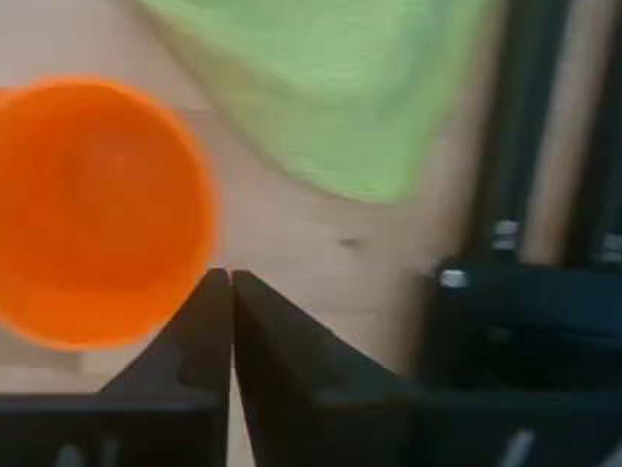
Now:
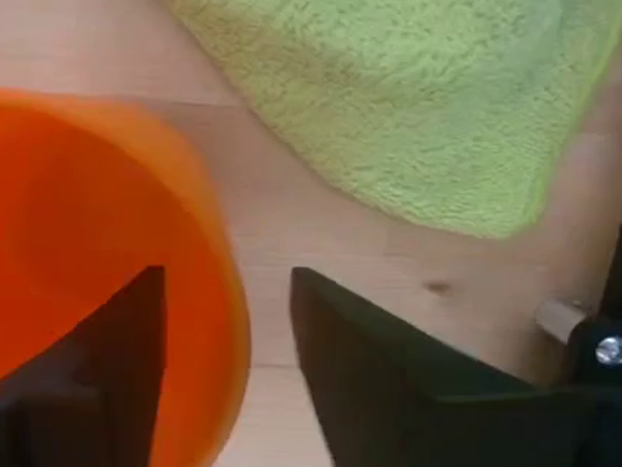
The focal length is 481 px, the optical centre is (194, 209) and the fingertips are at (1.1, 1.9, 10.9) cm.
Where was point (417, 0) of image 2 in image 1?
[329, 47]
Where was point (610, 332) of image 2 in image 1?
[455, 266]
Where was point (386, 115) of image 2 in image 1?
[309, 118]
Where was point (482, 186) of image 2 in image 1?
[373, 168]
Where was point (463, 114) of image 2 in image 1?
[358, 120]
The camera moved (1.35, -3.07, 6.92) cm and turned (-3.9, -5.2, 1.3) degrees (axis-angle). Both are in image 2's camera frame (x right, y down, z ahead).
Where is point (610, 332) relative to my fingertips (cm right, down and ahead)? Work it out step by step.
Same point in image 1: (455, 266)
Lens distortion: small
With the camera's turn undone = (455, 266) rotated by (3.9, 5.2, -1.3) degrees = (514, 229)
Shift in y = 229 − 332 = -103 px
Pixels from centre = 229 − 209 = 20 px
Depth = (focal length × move down − pixels from centre × move ahead) ÷ shift = (481 × (-3.07) − 20 × 6.92) ÷ (-103) = (-1476.67 − 138.4) ÷ (-103) = -1615.07 ÷ (-103) = 15.7 cm
Right of the camera ≈ 13.8 cm
Down from the camera ≈ 4.1 cm
From the fingertips = (right, down, depth) − fingertips = (13.8, 4.1, 15.7) − (1.1, 1.9, 10.9) = (12.7, 2.2, 4.8) cm
Between the fingers? no
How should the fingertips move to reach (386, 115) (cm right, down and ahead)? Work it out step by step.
Same point in image 1: (309, 118)
Lens distortion: small
With the camera's turn undone = (309, 118) rotated by (3.9, 5.2, -1.3) degrees = (356, 77)
Shift in y = 77 − 115 = -38 px
Pixels from centre = 77 − 209 = -132 px
Depth = (focal length × move down − pixels from centre × move ahead) ÷ shift = (481 × (-3.07) − (-132) × 6.92) ÷ (-38) = (-1476.67 − (-913.44)) ÷ (-38) = -563.23 ÷ (-38) = 14.8 cm
Right of the camera = (x − centre x) × depth ÷ focal length = (386 − 194) × 14.8 ÷ 481 = 5.9 cm
Down from the camera = (y − centre y) × depth ÷ focal length = (115 − 209) × 14.8 ÷ 481 = -2.9 cm
From the fingertips = (right, down, depth) − fingertips = (5.9, -2.9, 14.8) − (1.1, 1.9, 10.9) = (4.8, -4.8, 3.9) cm
Between the fingers? no
